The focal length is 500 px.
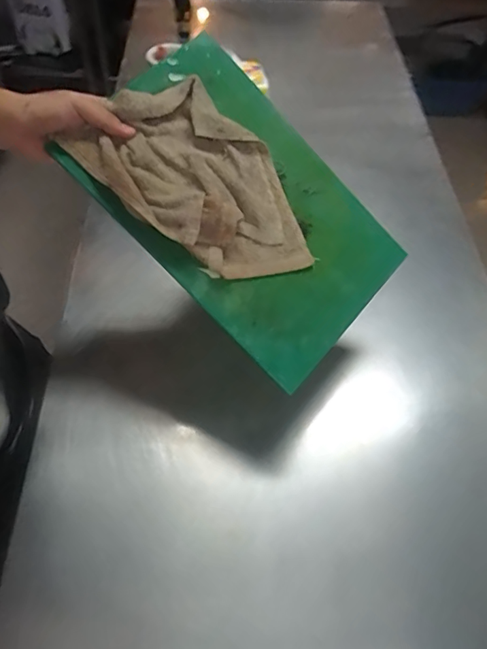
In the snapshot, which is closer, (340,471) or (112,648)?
(112,648)

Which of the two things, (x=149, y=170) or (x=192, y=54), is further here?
(x=192, y=54)

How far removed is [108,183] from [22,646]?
50.5 cm

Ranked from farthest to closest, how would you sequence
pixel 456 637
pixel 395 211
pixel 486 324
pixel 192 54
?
1. pixel 395 211
2. pixel 486 324
3. pixel 192 54
4. pixel 456 637

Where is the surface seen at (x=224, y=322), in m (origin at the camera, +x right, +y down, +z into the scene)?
(-0.022, -0.003, 0.560)

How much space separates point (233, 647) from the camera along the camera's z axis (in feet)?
1.802

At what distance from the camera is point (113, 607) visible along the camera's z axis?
56.8 centimetres

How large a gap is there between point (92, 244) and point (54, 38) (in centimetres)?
174.3

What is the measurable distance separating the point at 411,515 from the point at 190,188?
47.3cm

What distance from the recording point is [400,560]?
589 millimetres

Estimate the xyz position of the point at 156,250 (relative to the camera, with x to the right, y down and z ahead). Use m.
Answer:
(-0.096, -0.081, 0.541)

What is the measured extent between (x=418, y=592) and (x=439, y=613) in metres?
0.028

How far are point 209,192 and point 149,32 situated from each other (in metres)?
1.012

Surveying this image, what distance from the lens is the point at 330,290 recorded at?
0.607m

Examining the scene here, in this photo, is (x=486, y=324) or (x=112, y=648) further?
(x=486, y=324)

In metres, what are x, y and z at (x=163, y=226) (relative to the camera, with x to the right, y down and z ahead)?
(-0.086, -0.105, 0.530)

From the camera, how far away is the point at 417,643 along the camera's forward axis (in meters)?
0.542

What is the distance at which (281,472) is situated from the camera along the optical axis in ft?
2.146

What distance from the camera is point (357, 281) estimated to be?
24.31 inches

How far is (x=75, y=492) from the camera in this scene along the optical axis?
0.626 meters

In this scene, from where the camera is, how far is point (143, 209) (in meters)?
0.523

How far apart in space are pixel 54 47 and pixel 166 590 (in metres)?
2.269

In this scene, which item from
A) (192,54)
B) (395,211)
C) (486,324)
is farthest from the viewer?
(395,211)
